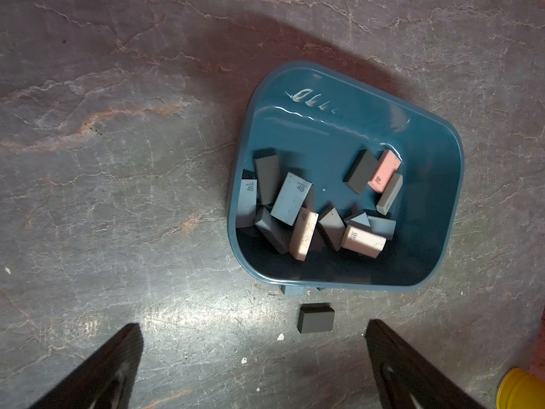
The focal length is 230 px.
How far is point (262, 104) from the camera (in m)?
0.221
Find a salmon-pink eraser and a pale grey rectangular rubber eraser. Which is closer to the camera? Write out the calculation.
Salmon-pink eraser: pixel (389, 162), depth ≈ 27.8 cm
Pale grey rectangular rubber eraser: pixel (246, 211), depth ≈ 22.5 cm
Compare the depths: 22.5 < 27.8
Answer: pale grey rectangular rubber eraser
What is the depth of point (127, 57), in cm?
19.1
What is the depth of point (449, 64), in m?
0.306
